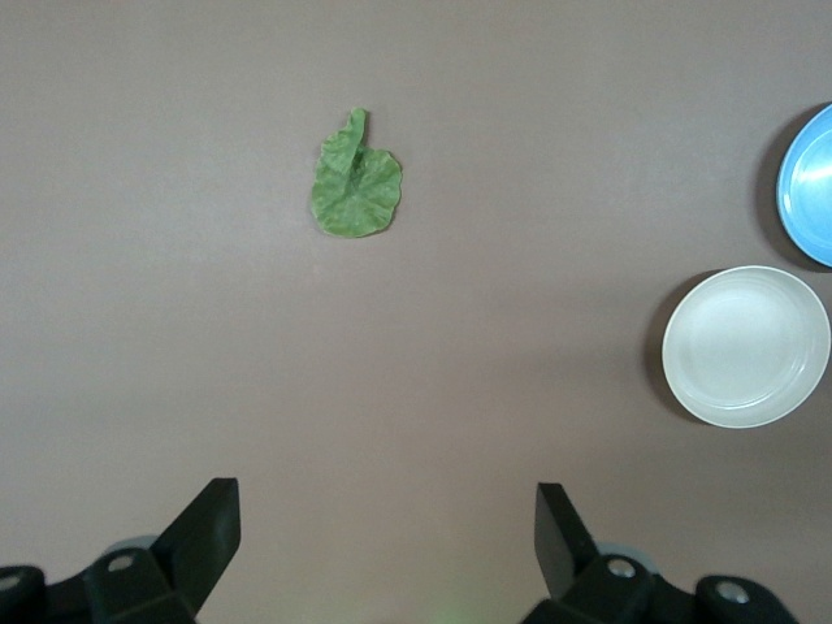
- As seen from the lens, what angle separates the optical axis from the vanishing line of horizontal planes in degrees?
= 82
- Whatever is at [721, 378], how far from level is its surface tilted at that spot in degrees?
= 2
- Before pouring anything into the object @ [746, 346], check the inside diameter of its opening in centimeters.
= 18.2
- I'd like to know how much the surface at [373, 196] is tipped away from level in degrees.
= 3
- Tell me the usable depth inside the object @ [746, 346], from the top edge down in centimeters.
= 1.6
